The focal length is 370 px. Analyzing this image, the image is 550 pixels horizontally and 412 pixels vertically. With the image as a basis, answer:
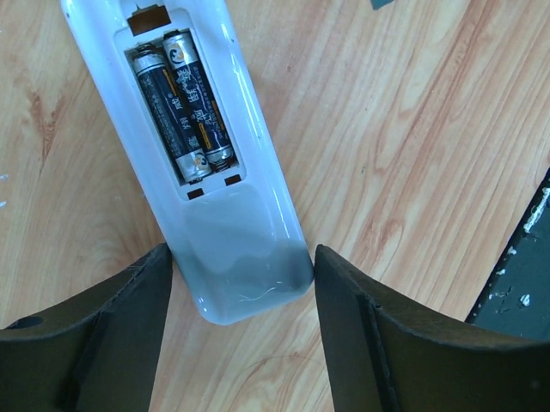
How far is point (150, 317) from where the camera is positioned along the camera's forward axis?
0.360 ft

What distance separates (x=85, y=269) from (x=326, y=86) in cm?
12.0

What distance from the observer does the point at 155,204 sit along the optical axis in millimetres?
126

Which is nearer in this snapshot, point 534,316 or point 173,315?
point 173,315

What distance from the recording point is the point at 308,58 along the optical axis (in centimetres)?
14.1

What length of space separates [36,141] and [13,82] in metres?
0.021

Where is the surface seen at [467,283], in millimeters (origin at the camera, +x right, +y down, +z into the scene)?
(90, 37, 180)

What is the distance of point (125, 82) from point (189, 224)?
5.1 cm

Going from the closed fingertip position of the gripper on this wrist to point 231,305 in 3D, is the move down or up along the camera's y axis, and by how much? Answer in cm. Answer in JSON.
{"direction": "down", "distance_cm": 1.9}

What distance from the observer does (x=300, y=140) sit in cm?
14.8

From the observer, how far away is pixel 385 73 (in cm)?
14.8

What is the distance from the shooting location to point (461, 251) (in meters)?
0.175

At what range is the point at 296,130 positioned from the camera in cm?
14.7

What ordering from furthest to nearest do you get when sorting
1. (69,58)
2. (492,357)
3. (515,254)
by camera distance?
(515,254) → (69,58) → (492,357)

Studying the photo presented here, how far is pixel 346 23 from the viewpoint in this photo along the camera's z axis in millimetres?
141

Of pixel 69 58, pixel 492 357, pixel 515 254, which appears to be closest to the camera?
pixel 492 357

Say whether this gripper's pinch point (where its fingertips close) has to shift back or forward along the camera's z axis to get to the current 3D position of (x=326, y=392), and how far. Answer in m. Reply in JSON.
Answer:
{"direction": "forward", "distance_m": 0.033}

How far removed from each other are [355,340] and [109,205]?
102 millimetres

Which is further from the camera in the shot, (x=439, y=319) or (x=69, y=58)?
(x=69, y=58)

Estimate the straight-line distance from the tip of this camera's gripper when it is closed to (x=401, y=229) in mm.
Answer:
71

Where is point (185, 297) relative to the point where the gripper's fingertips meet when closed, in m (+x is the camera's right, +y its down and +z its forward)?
(-0.025, 0.020, 0.007)

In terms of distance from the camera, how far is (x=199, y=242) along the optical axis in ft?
0.434

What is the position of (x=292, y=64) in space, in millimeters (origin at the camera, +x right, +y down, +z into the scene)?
(6, -53, 141)

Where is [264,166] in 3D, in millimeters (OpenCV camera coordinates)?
(-4, -14, 130)

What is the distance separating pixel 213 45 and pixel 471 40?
0.103 metres

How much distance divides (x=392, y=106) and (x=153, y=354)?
0.127 meters

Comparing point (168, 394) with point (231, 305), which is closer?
point (231, 305)
